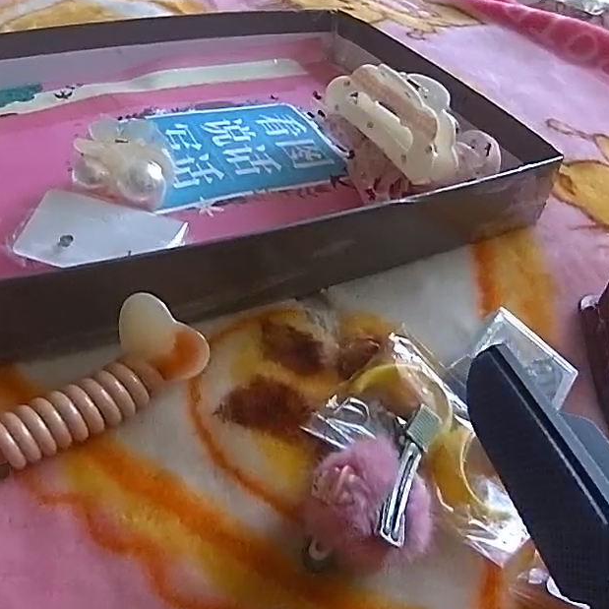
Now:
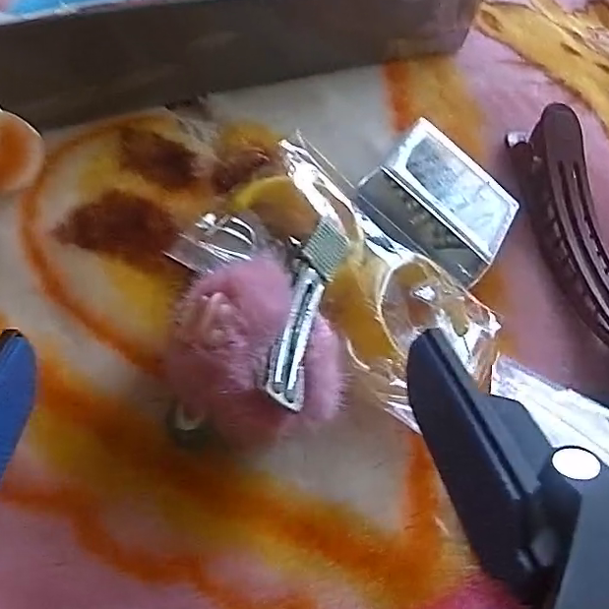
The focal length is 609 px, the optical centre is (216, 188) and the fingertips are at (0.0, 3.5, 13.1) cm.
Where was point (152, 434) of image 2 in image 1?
[291, 563]
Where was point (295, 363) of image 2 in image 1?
[399, 513]
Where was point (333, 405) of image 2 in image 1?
[425, 542]
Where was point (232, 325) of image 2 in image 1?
[357, 489]
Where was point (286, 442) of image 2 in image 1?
[390, 568]
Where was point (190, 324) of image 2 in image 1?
[325, 488]
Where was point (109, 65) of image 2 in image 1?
[250, 272]
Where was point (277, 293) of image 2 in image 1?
[389, 467]
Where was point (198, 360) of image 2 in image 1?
[332, 515]
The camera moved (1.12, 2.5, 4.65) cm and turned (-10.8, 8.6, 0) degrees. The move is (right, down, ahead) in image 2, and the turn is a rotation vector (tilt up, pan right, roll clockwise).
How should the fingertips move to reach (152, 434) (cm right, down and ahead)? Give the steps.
Same point in image 1: (291, 563)
Lens distortion: too large to triangulate
Estimated depth ≈ 12.1 cm
Right of the camera ≈ -1.3 cm
Down from the camera ≈ 5.2 cm
From the fingertips = (right, down, depth) - fingertips = (-1.3, 5.2, 12.1) - (0.0, 3.5, 13.1) = (-1.3, 1.7, -1.0) cm
Would closing now pinch that exact spot? maybe
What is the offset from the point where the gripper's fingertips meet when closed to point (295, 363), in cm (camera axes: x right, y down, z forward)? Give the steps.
Same point in image 1: (399, 513)
Lens distortion: too large to triangulate
Estimated depth ≈ 11.1 cm
Right of the camera = (x - centre x) · depth / focal length = (295 - 216) · 11.1 / 609 = 1.4 cm
Down from the camera = (y - centre y) · depth / focal length = (363 - 188) · 11.1 / 609 = 3.2 cm
From the fingertips = (right, down, depth) - fingertips = (1.4, 3.2, 11.1) - (0.0, 3.5, 13.1) = (1.4, -0.3, -2.0) cm
Would closing now pinch that exact spot? yes
